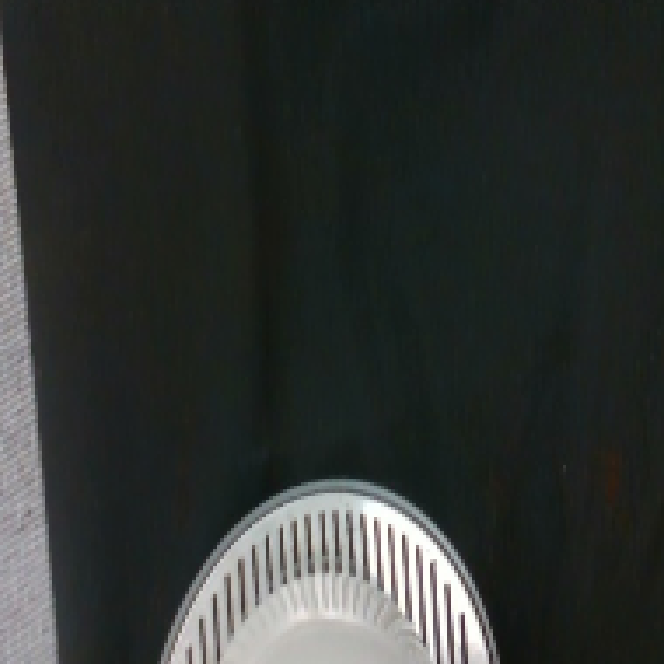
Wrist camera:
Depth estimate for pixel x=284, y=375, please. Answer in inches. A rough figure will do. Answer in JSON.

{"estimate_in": 15}

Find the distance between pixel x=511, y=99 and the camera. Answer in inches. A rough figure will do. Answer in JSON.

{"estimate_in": 15}

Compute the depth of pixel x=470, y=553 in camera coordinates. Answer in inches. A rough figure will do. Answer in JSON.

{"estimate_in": 15}

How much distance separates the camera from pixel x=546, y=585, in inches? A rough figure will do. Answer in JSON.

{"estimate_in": 16}

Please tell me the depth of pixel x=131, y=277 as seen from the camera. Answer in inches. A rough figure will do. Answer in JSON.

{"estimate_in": 14}

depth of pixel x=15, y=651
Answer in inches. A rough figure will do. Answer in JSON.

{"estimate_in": 14}

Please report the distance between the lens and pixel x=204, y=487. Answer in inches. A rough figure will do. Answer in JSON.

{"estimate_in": 15}

